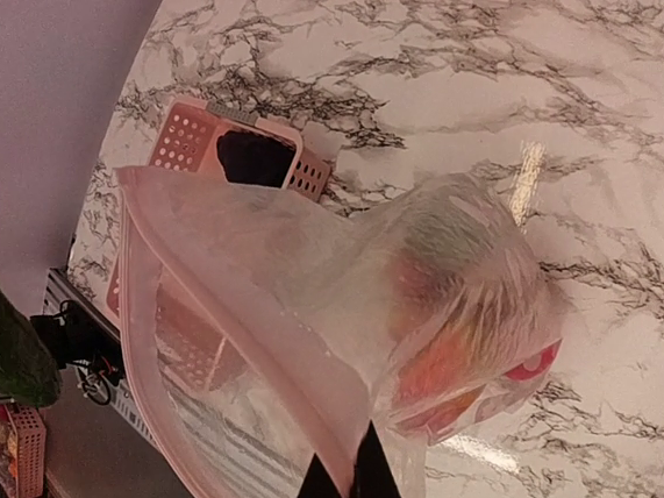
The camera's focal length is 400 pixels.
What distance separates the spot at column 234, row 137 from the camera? roughly 16.8 inches
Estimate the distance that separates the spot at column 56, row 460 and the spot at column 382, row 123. roughly 38.3 inches
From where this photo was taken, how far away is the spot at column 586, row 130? roughly 12.7 inches
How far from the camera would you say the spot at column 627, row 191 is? roughly 11.9 inches
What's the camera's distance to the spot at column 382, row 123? roughly 16.3 inches
